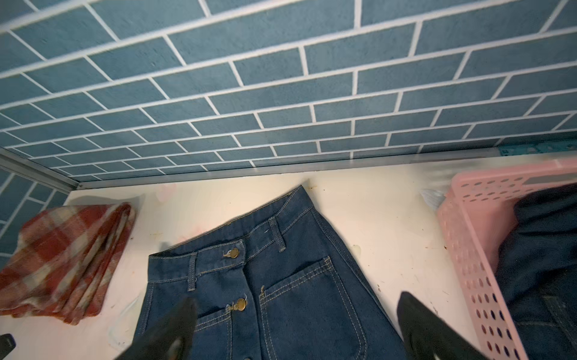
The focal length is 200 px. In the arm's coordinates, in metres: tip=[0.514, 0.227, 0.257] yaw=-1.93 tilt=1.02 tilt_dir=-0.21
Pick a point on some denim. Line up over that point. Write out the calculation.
Denim: at (313, 313)
Going straight down, the gripper lands at: (329, 311)
Error right in the image ≈ -0.023 m
Error up in the image ≈ -0.002 m
Image right, in the arm's axes = (cos(yaw), sin(yaw)) = (cos(-1.93), sin(-1.93)) = (-0.352, -0.936)
Image up, in the arm's axes = (-sin(yaw), cos(yaw)) = (0.936, -0.352)
Move = error right × image right + error up × image up = -0.023 × (-0.352, -0.936) + (-0.002) × (0.936, -0.352) = (0.006, 0.022) m
Goal = tip + move = (0.514, 0.227) + (0.006, 0.022) = (0.520, 0.249) m
Distance to move = √(0.006² + 0.022²) = 0.023 m
Already lined up (within 0.02 m)? 0.023 ≥ 0.02, so no
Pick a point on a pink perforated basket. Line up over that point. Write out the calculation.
Pink perforated basket: at (499, 189)
Going straight down, the gripper lands at: (329, 311)
Error right in the image ≈ 0.244 m
Error up in the image ≈ 0.131 m
Image right, in the arm's axes = (cos(yaw), sin(yaw)) = (cos(-1.93), sin(-1.93)) = (-0.352, -0.936)
Image up, in the arm's axes = (-sin(yaw), cos(yaw)) = (0.936, -0.352)
Move = error right × image right + error up × image up = 0.244 × (-0.352, -0.936) + 0.131 × (0.936, -0.352) = (0.037, -0.274) m
Goal = tip + move = (0.514, 0.227) + (0.037, -0.274) = (0.551, -0.047) m
Distance to move = √(0.037² + (-0.274)²) = 0.276 m
Already lined up (within 0.02 m)? 0.276 ≥ 0.02, so no
